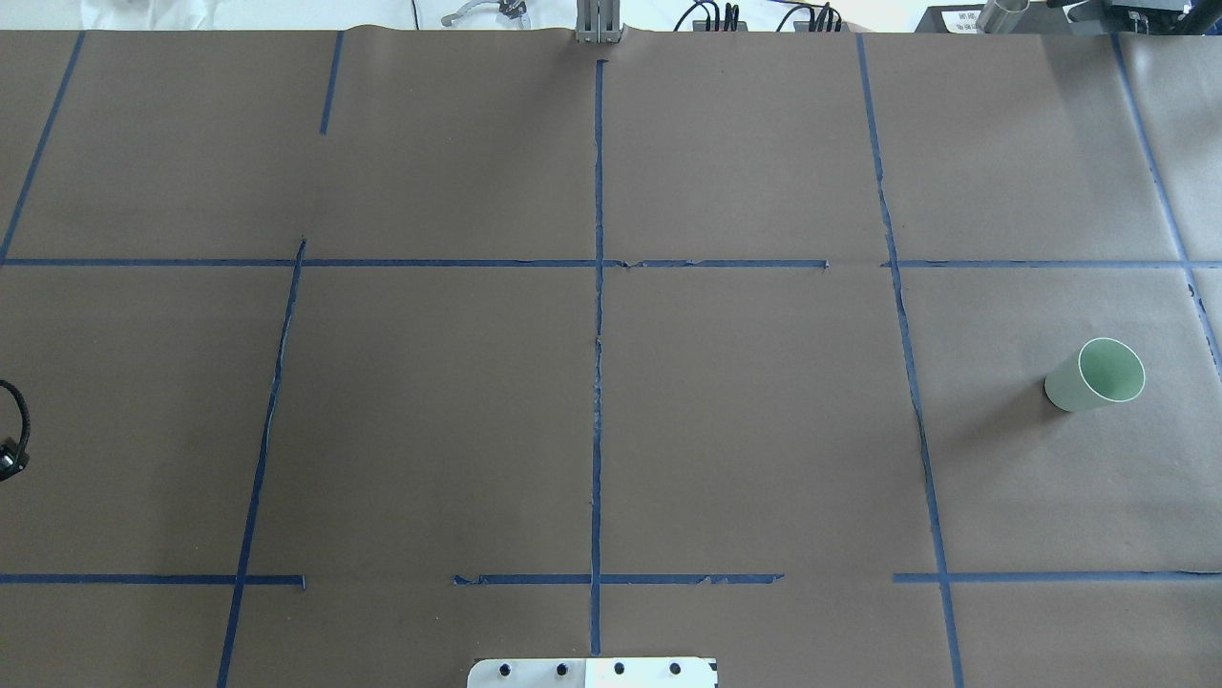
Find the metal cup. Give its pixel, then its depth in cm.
(993, 17), 107.6 cm
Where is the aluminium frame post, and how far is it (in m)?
(598, 20), 0.991 m
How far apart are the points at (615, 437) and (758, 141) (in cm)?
48.4
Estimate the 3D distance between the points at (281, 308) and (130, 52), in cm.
52.8
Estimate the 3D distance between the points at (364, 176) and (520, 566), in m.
0.574
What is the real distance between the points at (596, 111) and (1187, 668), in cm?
98.8
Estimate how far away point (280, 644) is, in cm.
73.0
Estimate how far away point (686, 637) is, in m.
0.735
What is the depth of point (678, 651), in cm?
72.9
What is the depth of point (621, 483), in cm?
79.4
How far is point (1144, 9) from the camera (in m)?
1.176
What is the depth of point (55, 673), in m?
0.712
